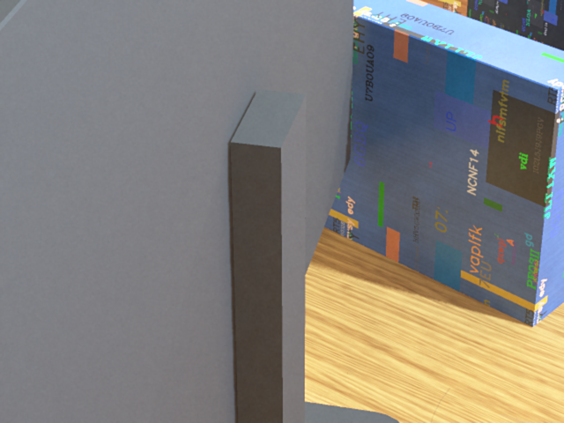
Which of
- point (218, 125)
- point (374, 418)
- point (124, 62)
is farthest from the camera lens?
point (374, 418)

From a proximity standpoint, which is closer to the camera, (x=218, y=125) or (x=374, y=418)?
(x=218, y=125)

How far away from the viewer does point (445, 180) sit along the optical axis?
1061 mm

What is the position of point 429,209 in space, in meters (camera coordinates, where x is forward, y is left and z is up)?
(1.083, -0.106, 0.002)

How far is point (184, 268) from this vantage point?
0.675 meters

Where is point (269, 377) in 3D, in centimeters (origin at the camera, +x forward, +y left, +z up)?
(79.8, 0.7, -8.8)

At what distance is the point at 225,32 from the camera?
2.282 feet

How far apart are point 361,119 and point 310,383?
0.203 m

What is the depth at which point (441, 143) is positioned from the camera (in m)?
1.048

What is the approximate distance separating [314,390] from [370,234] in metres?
0.173

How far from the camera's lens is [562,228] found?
1040mm

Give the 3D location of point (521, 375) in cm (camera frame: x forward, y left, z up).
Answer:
(101.7, -16.1, -11.1)

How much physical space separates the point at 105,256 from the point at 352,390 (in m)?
0.470

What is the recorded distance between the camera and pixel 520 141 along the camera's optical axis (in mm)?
999

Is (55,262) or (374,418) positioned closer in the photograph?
(55,262)

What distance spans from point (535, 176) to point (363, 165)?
0.505 ft

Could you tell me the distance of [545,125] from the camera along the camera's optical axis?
38.54 inches

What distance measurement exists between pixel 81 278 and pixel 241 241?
0.225 metres

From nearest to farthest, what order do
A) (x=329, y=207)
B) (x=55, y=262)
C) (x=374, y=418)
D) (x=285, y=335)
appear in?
(x=55, y=262) → (x=285, y=335) → (x=374, y=418) → (x=329, y=207)

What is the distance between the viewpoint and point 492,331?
1059 mm

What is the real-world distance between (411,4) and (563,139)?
15.6 centimetres

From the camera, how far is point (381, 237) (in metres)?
1.131

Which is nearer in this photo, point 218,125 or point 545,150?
point 218,125
